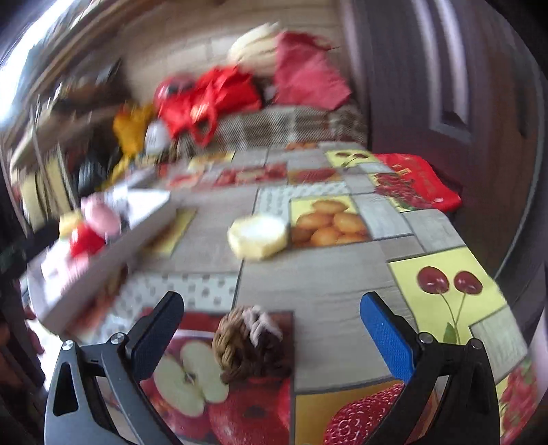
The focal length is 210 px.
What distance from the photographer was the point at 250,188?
0.399 m

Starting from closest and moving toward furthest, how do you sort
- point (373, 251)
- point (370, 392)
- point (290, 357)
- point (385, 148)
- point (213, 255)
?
point (370, 392), point (290, 357), point (373, 251), point (213, 255), point (385, 148)

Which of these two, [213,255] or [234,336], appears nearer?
[234,336]

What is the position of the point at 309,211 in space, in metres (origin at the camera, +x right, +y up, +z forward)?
(0.054, 0.030, 0.305)

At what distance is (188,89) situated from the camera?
719 millimetres

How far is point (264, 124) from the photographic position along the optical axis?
685 millimetres

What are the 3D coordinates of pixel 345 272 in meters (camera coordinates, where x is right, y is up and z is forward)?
(0.075, -0.041, 0.203)

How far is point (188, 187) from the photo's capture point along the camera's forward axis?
0.464 m

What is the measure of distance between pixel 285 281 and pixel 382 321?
0.436 feet

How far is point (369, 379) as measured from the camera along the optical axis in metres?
0.112

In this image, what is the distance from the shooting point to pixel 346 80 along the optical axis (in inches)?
27.14

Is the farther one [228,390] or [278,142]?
[278,142]

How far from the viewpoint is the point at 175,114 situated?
0.663 m

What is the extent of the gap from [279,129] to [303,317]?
67.5 centimetres

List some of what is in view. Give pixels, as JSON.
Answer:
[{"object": "brown braided rope knot", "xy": [251, 342]}]

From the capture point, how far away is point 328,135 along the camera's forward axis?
2.123 ft

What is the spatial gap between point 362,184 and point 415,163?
1.372 ft

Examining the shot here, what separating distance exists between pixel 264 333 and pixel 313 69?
75.5 centimetres
